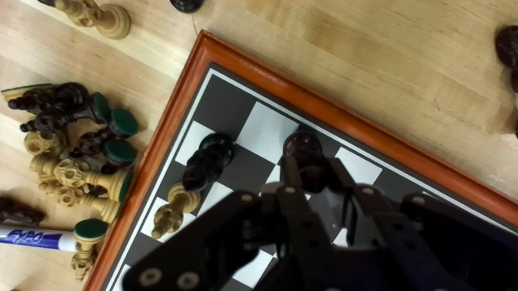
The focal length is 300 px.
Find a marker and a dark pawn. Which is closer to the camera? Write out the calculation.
Marker: pixel (58, 239), depth ≈ 28.2 cm
Dark pawn: pixel (213, 157), depth ≈ 20.3 cm
Comparison: 20.3 < 28.2
Closer to the camera: dark pawn
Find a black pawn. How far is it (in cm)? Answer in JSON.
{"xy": [313, 175], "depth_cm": 16.1}
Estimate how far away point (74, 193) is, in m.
0.256
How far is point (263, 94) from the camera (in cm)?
24.1
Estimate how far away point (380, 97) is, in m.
0.255
